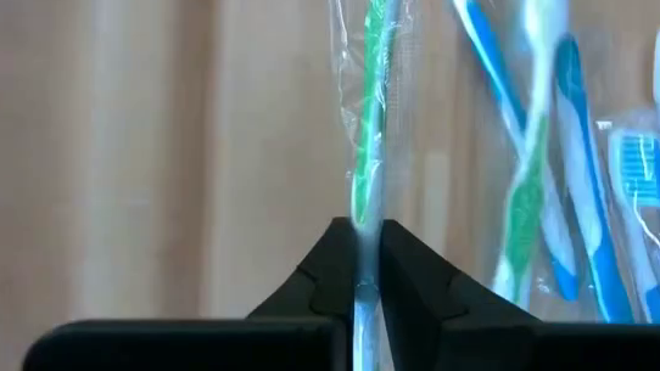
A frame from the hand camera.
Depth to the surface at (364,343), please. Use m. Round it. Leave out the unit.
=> 0.10
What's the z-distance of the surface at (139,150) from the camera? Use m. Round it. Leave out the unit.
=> 0.13
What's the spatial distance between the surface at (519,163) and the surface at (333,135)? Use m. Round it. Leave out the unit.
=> 0.07
